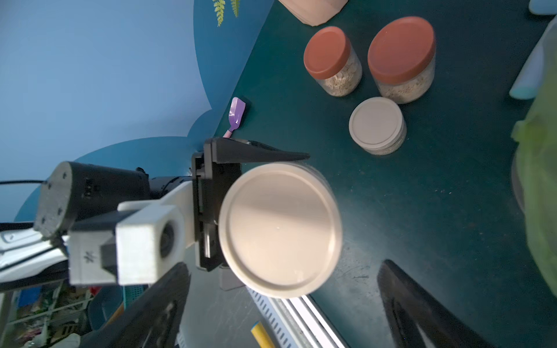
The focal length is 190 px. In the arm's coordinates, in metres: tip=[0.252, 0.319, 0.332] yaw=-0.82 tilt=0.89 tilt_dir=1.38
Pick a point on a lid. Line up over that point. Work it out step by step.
Lid: at (401, 52)
Going straight down, the gripper lands at: (305, 262)
Gap right in the picture ≈ 0.059 m
Gap up in the picture ≈ 0.225 m
Picture right, in the arm's axes = (cos(yaw), sin(yaw)) = (cos(-0.82), sin(-0.82)) = (0.682, -0.731)
Picture up, in the arm's axes = (-sin(yaw), cos(yaw)) = (0.731, 0.682)
Move = gap right × picture right + gap up × picture up = 0.059 × (0.682, -0.731) + 0.225 × (0.731, 0.682) = (0.205, 0.110) m
Target = tip + move = (0.252, 0.319) + (0.205, 0.110) = (0.457, 0.429) m
Length of the move = √(0.205² + 0.110²) = 0.233 m
Already lined up (within 0.02 m)? 0.233 ≥ 0.02, so no
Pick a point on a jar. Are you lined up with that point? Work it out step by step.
Jar: at (331, 62)
Going straight down, the gripper lands at: (305, 262)
Gap right in the picture ≈ -0.039 m (measured in the arm's xy plane; from this camera angle, the point appears right of the landing spot)
Gap up in the picture ≈ 0.256 m
Picture right, in the arm's axes = (cos(yaw), sin(yaw)) = (cos(-0.82), sin(-0.82)) = (0.682, -0.731)
Picture up, in the arm's axes = (-sin(yaw), cos(yaw)) = (0.731, 0.682)
Move = gap right × picture right + gap up × picture up = -0.039 × (0.682, -0.731) + 0.256 × (0.731, 0.682) = (0.161, 0.203) m
Target = tip + move = (0.252, 0.319) + (0.161, 0.203) = (0.413, 0.522) m
Length of the move = √(0.161² + 0.203²) = 0.259 m
Lined up (within 0.02 m)? 0.259 ≥ 0.02, so no
